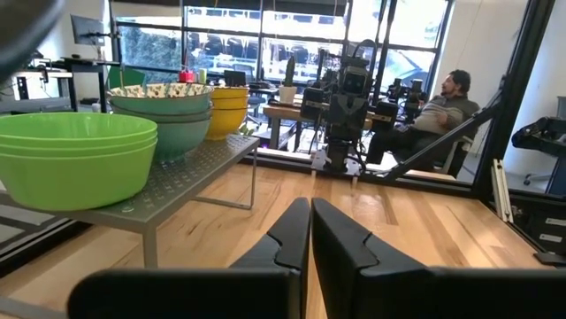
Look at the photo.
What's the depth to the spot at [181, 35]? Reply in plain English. The spot at [181, 35] sits about 3.99 m away.
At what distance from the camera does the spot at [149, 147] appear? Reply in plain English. Somewhere near 0.24 m.
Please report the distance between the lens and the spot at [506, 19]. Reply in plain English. The depth is 3.22 m.
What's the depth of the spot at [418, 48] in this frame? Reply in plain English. Approximately 3.47 m.
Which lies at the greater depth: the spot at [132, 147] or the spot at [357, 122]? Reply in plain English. The spot at [357, 122], I'd say.
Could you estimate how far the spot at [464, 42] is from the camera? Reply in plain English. The spot at [464, 42] sits about 3.35 m away.
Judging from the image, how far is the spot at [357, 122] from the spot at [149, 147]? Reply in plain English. About 0.42 m.
